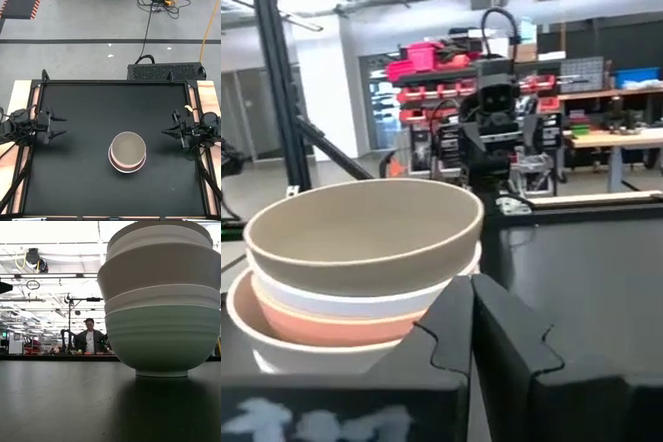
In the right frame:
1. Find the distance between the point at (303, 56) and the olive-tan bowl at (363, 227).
~521.0 centimeters
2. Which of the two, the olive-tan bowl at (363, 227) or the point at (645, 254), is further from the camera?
the point at (645, 254)
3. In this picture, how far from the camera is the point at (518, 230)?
~70.9 centimeters
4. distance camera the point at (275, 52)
~68.8 centimeters
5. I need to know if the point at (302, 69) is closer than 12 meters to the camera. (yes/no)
yes
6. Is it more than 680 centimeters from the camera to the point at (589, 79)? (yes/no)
no
